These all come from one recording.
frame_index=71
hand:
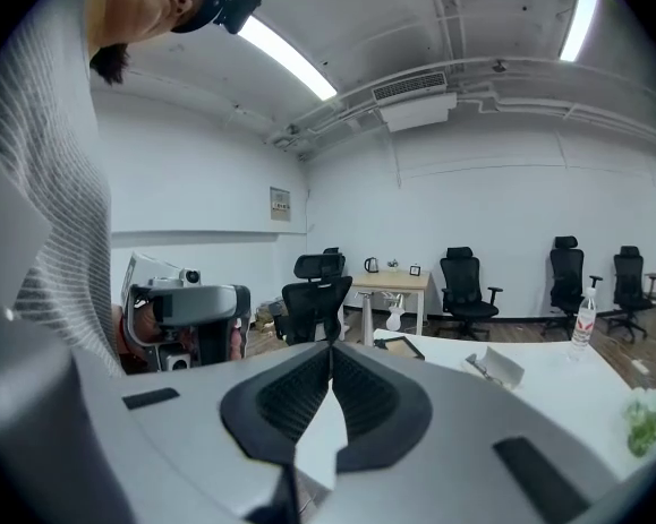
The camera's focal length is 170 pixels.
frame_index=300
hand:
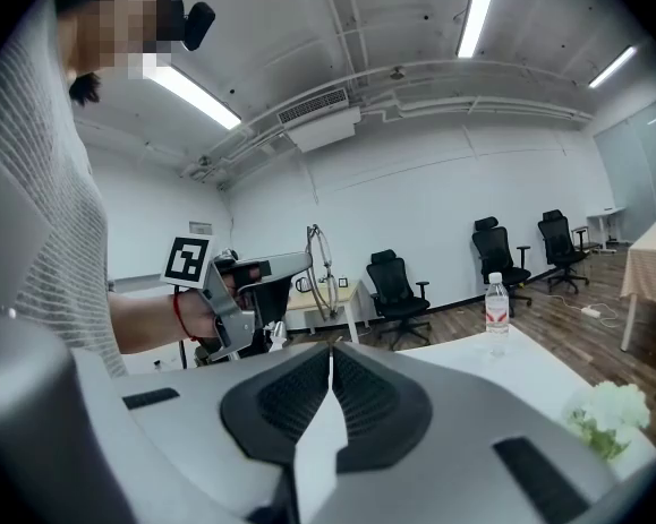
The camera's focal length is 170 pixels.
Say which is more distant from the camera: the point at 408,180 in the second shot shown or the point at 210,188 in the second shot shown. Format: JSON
{"estimate": "point at 210,188 in the second shot shown"}
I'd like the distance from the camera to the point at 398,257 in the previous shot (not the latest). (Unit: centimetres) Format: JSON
{"estimate_cm": 246}
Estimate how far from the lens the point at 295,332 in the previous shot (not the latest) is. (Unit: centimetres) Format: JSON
{"estimate_cm": 129}
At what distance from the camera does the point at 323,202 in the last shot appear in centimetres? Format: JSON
{"estimate_cm": 258}
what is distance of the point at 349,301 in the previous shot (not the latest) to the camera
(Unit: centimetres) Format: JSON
{"estimate_cm": 303}
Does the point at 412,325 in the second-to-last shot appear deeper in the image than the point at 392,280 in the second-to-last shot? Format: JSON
{"estimate": true}
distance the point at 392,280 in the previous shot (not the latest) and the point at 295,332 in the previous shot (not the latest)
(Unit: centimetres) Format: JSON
{"estimate_cm": 117}
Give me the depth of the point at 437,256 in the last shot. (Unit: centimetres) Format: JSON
{"estimate_cm": 219}
